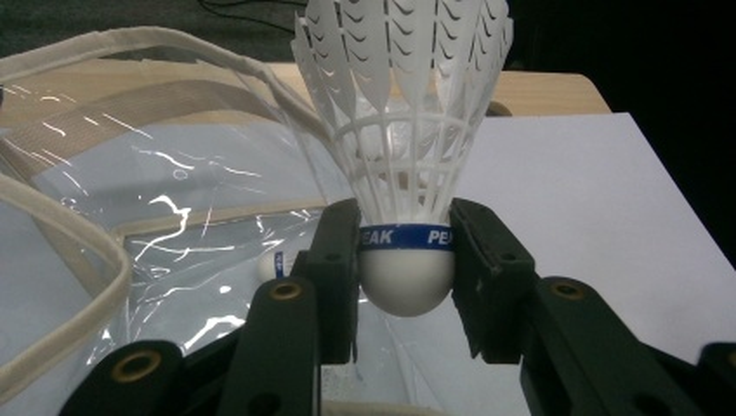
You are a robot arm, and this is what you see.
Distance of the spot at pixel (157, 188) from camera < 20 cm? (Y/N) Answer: N
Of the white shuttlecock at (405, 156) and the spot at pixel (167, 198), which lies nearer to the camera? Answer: the white shuttlecock at (405, 156)
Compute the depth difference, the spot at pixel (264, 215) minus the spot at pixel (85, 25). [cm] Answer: about -77.6 cm
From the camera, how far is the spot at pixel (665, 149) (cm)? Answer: about 95.7 cm
